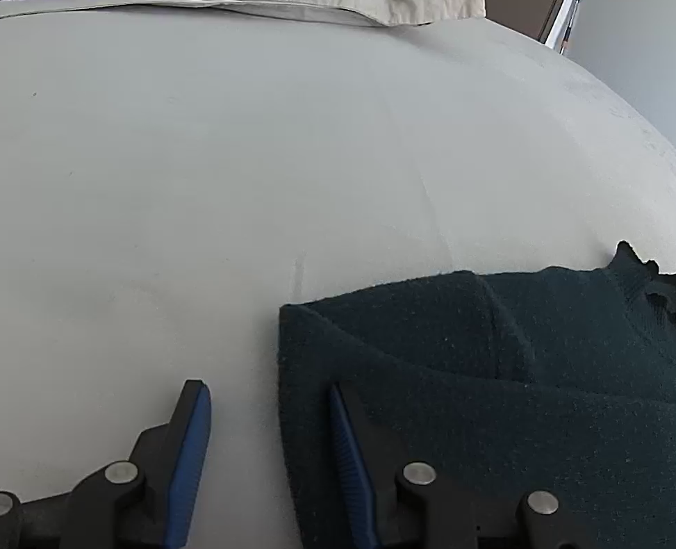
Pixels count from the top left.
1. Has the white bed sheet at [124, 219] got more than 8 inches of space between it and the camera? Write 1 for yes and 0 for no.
0
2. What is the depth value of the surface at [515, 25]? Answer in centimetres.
Estimated at 221.8 centimetres.
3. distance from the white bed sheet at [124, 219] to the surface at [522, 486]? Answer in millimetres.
Around 178 millimetres.
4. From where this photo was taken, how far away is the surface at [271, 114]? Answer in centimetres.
I'd estimate 25.0 centimetres.
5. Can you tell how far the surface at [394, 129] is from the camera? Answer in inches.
11.1 inches.
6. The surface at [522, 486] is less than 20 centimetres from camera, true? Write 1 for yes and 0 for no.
1
